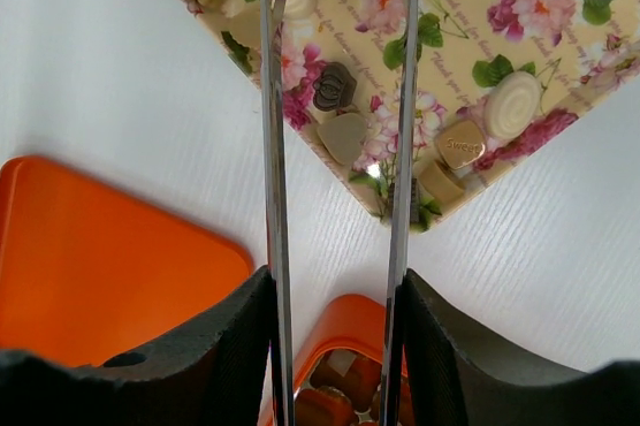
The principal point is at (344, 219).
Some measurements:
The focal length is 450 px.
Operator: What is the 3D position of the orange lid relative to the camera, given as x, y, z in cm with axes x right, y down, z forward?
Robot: (-18.3, 3.9, 32.6)
